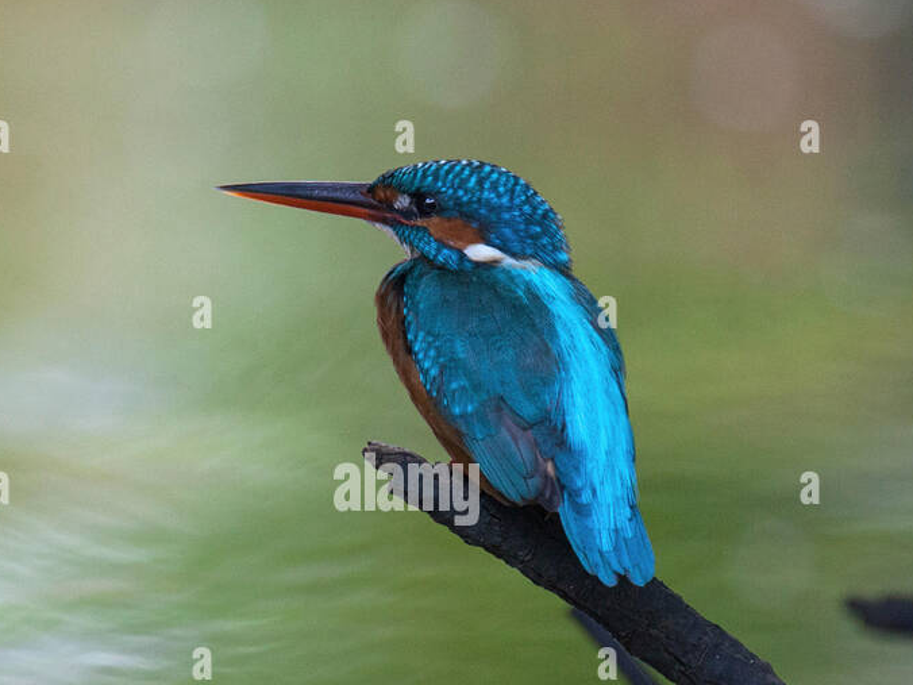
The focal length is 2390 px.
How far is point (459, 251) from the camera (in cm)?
56.0
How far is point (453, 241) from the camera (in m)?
0.56
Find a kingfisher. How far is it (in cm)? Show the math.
Pixel: (500, 345)
Edges: (390, 173), (647, 580)
Size in pixels = √((647 - 390)² + (580 - 173)²) = 481 px
True size ≈ 10.6 cm
Depth = focal length · true size / size in pixels = 2390 · 10.6 / 481 = 52.7 cm
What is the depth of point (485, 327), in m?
0.52
